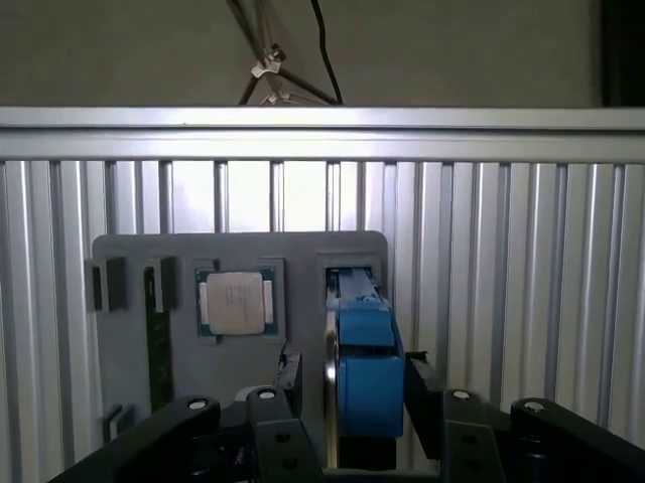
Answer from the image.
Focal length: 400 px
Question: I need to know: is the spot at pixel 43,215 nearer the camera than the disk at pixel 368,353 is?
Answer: no

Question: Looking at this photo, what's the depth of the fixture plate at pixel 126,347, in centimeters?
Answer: 27.7cm

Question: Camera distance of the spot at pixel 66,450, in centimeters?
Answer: 28.9cm

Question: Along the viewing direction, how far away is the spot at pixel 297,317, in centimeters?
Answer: 27.6cm

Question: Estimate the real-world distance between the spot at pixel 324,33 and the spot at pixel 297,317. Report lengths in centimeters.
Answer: 99.3cm

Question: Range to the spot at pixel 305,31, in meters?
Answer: 1.061m

